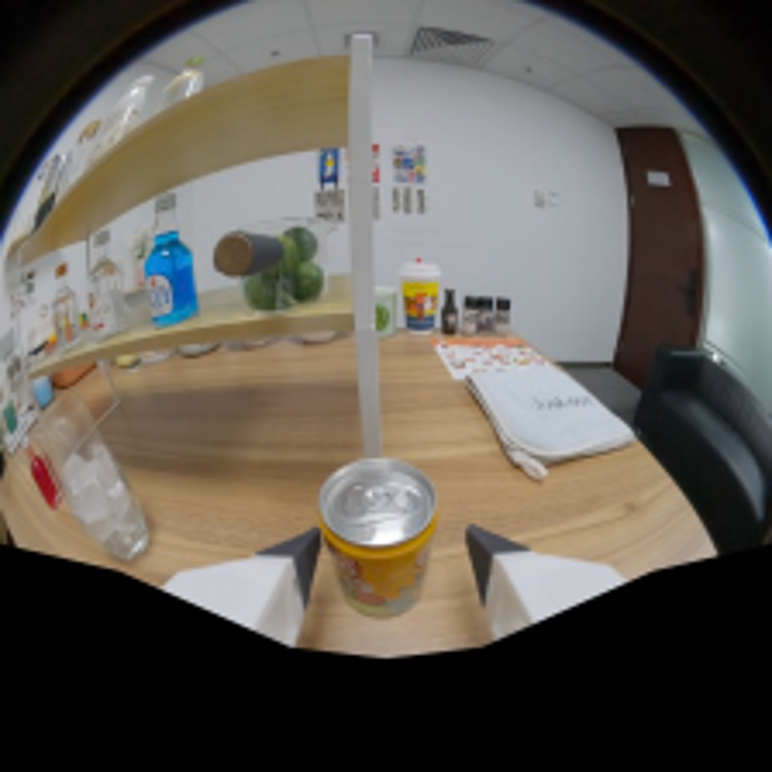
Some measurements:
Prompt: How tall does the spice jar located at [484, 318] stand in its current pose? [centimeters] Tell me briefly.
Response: It's 8.1 cm tall.

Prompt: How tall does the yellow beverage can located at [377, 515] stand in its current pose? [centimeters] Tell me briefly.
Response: It's 9.4 cm tall.

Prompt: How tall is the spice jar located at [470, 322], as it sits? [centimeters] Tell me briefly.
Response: It's 7.3 cm tall.

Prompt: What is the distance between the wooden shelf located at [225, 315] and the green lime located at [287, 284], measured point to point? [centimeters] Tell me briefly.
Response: Around 5.2 cm, point to point.

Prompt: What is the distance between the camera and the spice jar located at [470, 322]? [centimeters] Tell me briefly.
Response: Somewhere near 61.3 cm.

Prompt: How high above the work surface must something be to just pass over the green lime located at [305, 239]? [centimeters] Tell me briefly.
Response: Its top is 20.6 cm up.

